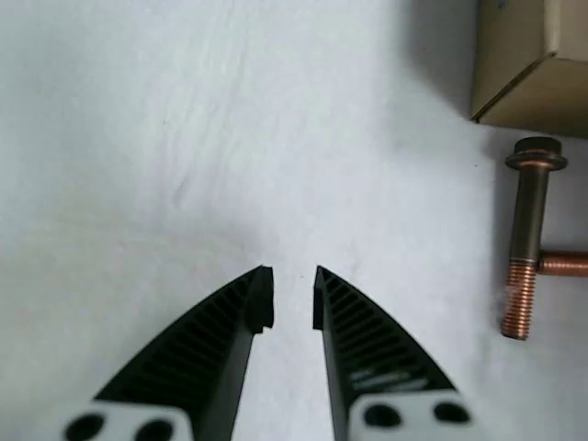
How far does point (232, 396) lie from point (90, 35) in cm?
16.2

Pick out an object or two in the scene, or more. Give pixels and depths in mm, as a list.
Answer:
- white desk (138,137): 169 mm

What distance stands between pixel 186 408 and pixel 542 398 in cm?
13.4

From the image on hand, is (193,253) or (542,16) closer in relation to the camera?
(542,16)

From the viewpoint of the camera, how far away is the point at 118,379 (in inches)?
3.39

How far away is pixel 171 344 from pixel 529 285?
12.5cm

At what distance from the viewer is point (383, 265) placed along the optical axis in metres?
0.159

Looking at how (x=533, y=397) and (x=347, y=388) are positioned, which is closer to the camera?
(x=347, y=388)

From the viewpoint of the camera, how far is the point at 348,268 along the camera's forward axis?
0.159m

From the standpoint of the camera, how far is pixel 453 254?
0.524 ft

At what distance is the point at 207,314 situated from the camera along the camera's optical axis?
0.109 m

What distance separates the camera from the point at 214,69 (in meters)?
0.175

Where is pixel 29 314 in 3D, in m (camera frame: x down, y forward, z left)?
(0.035, 0.155, 0.099)

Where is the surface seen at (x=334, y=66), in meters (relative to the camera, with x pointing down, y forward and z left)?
(-0.065, 0.176, -0.017)

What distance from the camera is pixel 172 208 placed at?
0.163 meters

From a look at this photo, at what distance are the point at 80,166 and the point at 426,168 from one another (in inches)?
5.46

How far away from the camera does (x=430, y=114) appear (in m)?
0.171
